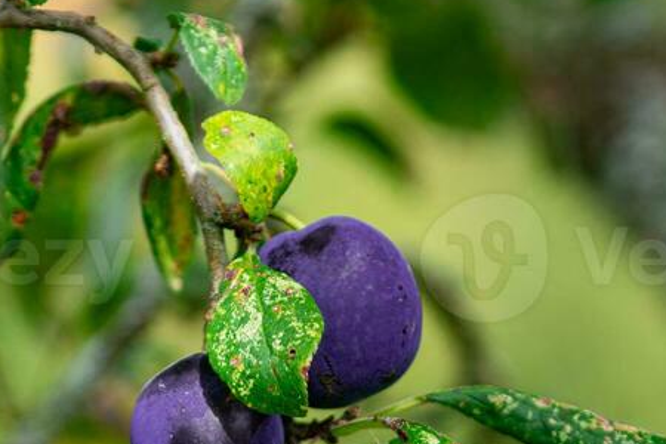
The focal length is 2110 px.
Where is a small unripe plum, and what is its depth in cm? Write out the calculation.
Pixel: (352, 305)
Opposite edges: (327, 219), (378, 389)
Size in the image = sqrt((378 - 327)^2 + (389 - 219)^2) = 177 px
Physical size: about 3.2 cm
Depth = focal length * physical size / size in the image = 2110 * 3.2 / 177 = 38.1 cm
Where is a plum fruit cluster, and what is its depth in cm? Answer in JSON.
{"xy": [342, 373], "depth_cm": 37.5}
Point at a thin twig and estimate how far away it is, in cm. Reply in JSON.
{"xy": [154, 108], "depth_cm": 37.0}
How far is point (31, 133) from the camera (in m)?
0.417
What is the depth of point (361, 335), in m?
0.376
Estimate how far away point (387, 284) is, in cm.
38.0
